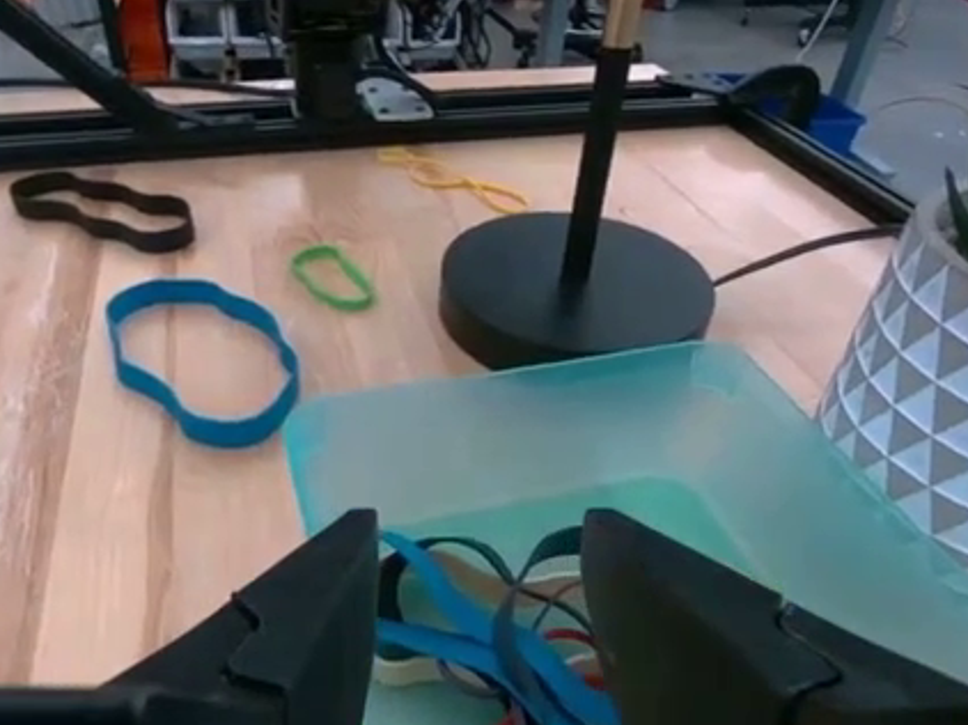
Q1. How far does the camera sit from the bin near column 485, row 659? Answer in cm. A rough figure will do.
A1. Looks like 24 centimeters.

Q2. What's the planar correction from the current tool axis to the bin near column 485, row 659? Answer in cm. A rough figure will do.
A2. You'd go 1 centimeter right and 10 centimeters down.

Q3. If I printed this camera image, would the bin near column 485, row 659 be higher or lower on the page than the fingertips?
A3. In the camera image, the bin near column 485, row 659 appears lower than the fingertips.

